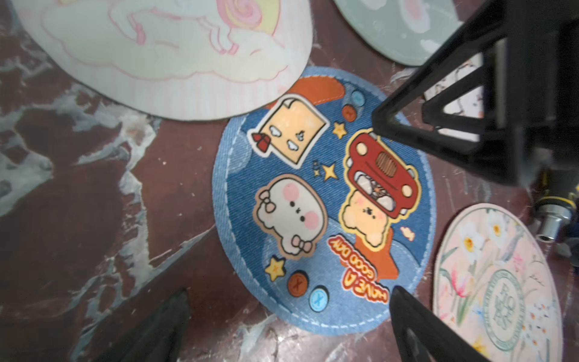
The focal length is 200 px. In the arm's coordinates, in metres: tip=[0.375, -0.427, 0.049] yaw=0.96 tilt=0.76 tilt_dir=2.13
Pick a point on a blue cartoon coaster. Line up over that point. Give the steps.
Blue cartoon coaster: pixel (324, 202)
Going straight down, the gripper lands at: (271, 279)
Gap right in the picture: about 0.037 m
Gap up in the picture: about 0.044 m
Picture right, in the arm's axes = (cos(yaw), sin(yaw)) = (cos(0.96), sin(0.96)) = (0.574, 0.819)
Picture up, in the arm's axes = (-sin(yaw), cos(yaw)) = (-0.819, 0.574)
Move = gap right * picture right + gap up * picture up = 0.037 * (0.574, 0.819) + 0.044 * (-0.819, 0.574) = (-0.015, 0.056) m
Target = tip + move = (0.375, -0.427) + (-0.015, 0.056) = (0.360, -0.371) m
Length of the move = sqrt((-0.015)^2 + 0.056^2) = 0.058 m
Lined up already (within 0.02 m)? 0.058 >= 0.02, so no
